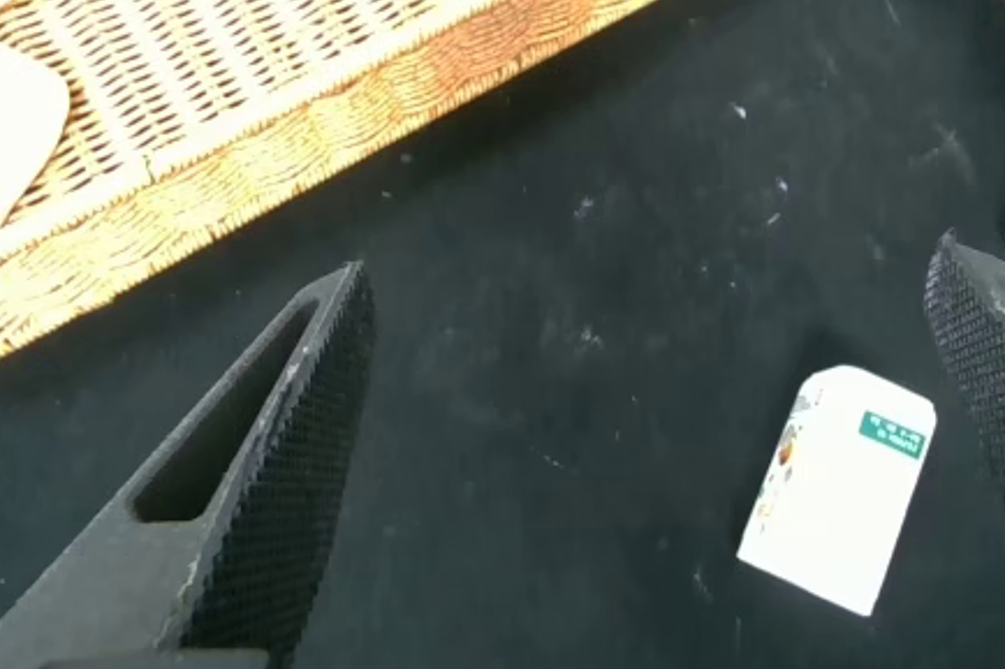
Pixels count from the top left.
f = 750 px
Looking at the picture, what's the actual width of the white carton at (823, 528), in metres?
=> Approximately 0.050 metres
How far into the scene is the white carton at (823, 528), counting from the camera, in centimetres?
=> Approximately 25.6 centimetres
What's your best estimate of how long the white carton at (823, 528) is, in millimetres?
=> Approximately 78 millimetres
